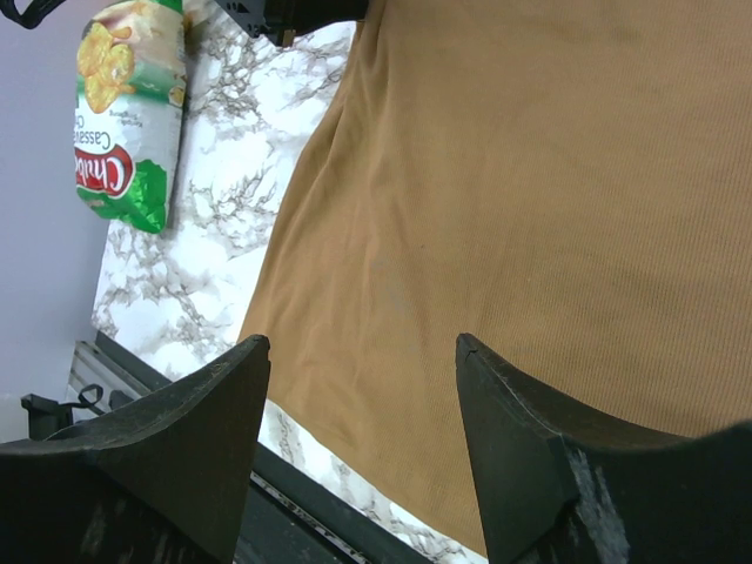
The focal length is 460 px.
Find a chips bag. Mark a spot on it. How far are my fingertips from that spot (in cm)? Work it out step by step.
Where the fingertips would meet: at (360, 345), depth ≈ 14.9 cm
Chips bag: at (129, 58), depth ≈ 48.7 cm
Ahead = object depth − fingertip depth = 48.7 − 14.9 = 33.8 cm
Right of the fingertips ≈ -26.0 cm
Down from the fingertips ≈ -26.1 cm
Total distance = √(ahead² + right² + down²) = √(33.8² + (-26.0)² + (-26.1)²) = 50.0 cm
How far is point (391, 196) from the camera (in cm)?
30.8
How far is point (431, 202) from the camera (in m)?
0.287
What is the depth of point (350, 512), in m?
0.306
